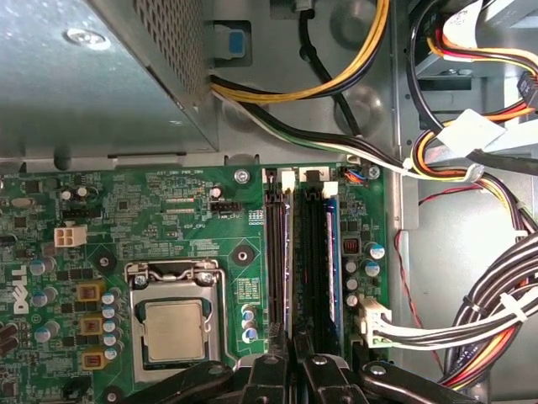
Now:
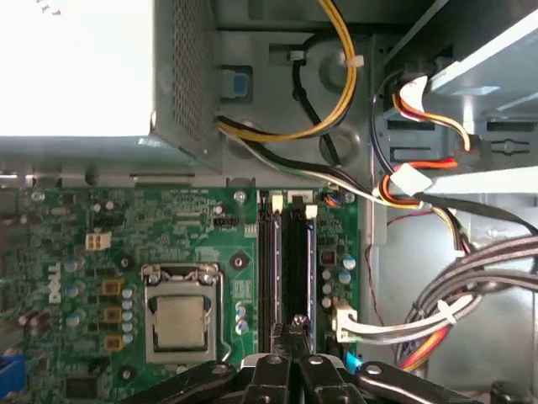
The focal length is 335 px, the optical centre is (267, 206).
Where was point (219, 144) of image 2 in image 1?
[214, 114]
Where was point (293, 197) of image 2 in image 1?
[308, 172]
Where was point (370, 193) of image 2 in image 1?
[400, 165]
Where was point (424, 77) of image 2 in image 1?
[478, 2]
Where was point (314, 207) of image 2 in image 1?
[334, 184]
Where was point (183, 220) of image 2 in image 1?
[174, 207]
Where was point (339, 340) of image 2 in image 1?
[370, 345]
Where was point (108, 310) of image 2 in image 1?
[86, 320]
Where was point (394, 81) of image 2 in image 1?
[431, 17]
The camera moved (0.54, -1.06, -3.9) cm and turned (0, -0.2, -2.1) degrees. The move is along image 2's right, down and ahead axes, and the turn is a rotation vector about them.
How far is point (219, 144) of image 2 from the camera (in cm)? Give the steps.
Same point in image 1: (214, 114)
Lens distortion: small
Corrected for the turn = (214, 114) rotated by (0, 0.2, 2.1) degrees = (219, 112)
Disparity in y = 112 − 144 = -32 px
Pixels from centre = 112 − 206 = -94 px
Depth = (focal length × move down − pixels from centre × move ahead) / disparity = (335 × (-1.06) − (-94) × (-3.9)) / (-32) = (-355.1 − 366.6) / (-32) = -721.7 / (-32) = 22.6 cm
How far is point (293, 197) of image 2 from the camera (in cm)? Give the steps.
Same point in image 1: (308, 172)
Lens distortion: small
Corrected for the turn = (308, 172) rotated by (0, 0.2, 2.1) degrees = (310, 174)
Disparity in y = 174 − 197 = -23 px
Pixels from centre = 174 − 206 = -32 px
Depth = (focal length × move down − pixels from centre × move ahead) / disparity = (335 × (-1.06) − (-32) × (-3.9)) / (-23) = (-355.1 − 124.8) / (-23) = -479.9 / (-23) = 20.9 cm
